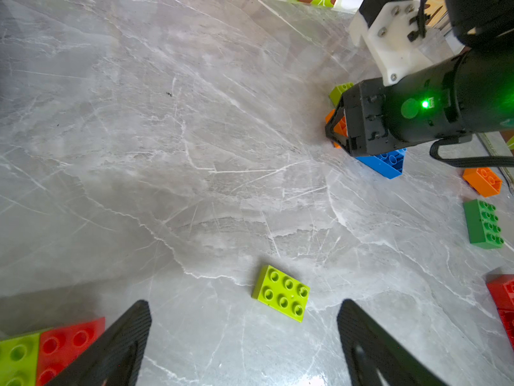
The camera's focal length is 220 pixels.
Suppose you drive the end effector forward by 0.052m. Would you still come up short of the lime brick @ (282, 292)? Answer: Yes
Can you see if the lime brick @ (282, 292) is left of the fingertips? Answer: No
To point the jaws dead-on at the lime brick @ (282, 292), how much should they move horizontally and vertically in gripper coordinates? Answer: Right 0.037m / down 0.087m
